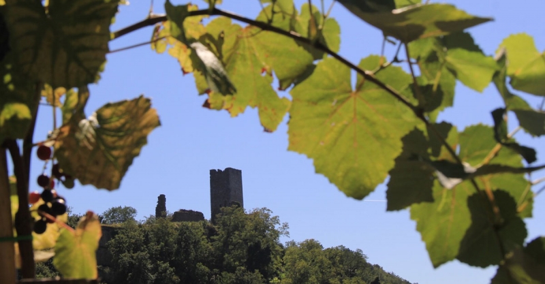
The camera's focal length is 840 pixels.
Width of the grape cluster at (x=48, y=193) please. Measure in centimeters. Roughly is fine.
Close to 5 cm.
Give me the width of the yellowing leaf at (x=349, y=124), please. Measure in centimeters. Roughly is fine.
Just about 13 cm.
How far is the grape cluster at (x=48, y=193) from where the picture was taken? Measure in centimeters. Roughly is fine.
It's about 93 cm away.
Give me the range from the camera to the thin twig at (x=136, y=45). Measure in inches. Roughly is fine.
About 34 in.
